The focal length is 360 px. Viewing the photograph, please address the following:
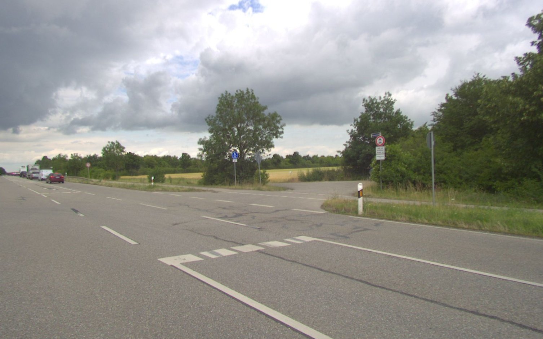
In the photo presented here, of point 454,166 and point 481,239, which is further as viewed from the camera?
point 454,166

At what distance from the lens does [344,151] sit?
142 ft

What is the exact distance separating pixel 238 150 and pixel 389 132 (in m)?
16.3

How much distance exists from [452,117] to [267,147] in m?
14.1

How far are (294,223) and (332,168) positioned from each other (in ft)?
113

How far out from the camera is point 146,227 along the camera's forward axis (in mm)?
9283

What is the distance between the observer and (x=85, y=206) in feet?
50.7

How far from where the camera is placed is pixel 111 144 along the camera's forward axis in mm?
58875

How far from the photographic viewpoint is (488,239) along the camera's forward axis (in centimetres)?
748

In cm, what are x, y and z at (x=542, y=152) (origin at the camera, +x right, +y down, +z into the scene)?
(1109, -69, 1552)

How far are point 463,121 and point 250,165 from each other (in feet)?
53.0

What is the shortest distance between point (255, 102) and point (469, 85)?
18.2 metres

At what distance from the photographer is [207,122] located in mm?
33162

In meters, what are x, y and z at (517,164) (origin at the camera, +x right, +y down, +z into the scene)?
(10.56, -0.21, 16.20)

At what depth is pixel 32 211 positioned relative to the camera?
45.4 ft

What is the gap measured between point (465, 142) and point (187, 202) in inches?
714

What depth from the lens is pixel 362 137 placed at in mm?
40577

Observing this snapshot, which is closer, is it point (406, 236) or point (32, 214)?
point (406, 236)

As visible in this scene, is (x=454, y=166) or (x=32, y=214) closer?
(x=32, y=214)

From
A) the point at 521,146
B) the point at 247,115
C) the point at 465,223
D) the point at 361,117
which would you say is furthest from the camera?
the point at 361,117

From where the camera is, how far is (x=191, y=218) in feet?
36.4

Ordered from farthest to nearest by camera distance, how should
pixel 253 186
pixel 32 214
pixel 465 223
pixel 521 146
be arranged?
pixel 253 186
pixel 521 146
pixel 32 214
pixel 465 223

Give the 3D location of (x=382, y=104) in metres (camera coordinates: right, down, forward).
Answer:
(12.15, -6.95, 40.64)
